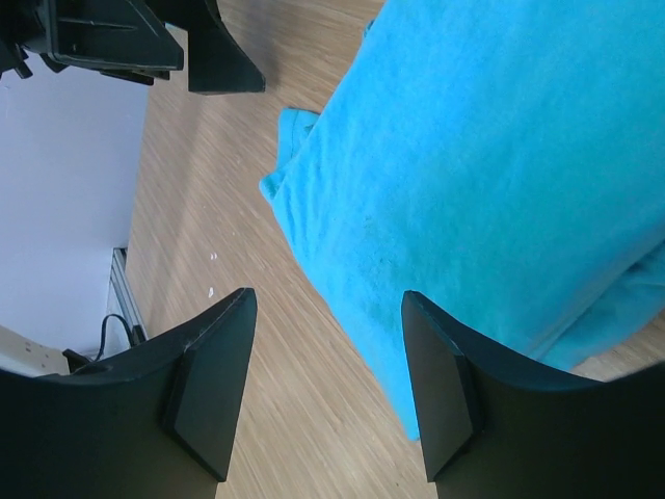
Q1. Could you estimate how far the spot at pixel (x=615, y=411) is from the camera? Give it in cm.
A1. I'd say 4.2 cm.

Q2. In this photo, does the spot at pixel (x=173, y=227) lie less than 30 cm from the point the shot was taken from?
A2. No

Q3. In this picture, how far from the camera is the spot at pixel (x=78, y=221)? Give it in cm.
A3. 75.7 cm.

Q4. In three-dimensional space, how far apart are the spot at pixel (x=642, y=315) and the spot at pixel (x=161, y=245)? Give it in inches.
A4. 22.9 in or so.

